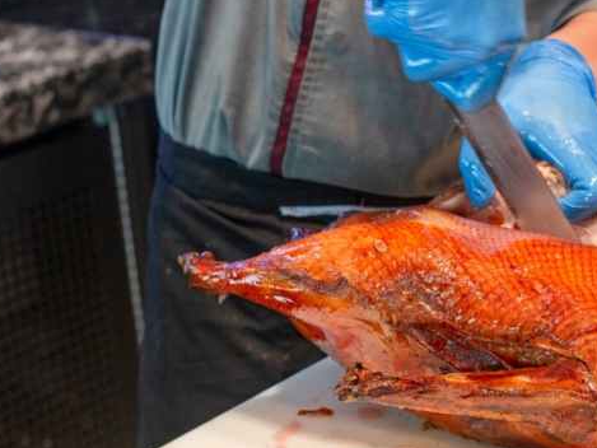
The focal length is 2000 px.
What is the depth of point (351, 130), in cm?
165.1
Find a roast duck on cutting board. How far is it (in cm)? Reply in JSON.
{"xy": [522, 325], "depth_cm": 135.0}
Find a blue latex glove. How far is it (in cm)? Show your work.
Location: (555, 127)
Edges: (539, 41), (573, 222)
Span in pixels = √((573 - 539)² + (222 - 41)²) = 184 px
True span ≈ 14.1 cm
Depth = focal length · true span / span in pixels = 2000 · 14.1 / 184 = 153.3 cm
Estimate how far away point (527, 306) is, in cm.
135.1
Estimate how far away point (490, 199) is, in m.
1.498
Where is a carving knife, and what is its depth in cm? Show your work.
Location: (513, 171)
Edges: (449, 101), (575, 242)
Span in pixels = √((575 - 449)² + (242 - 101)²) = 189 px
True span ≈ 13.8 cm
Depth = focal length · true span / span in pixels = 2000 · 13.8 / 189 = 146.0 cm
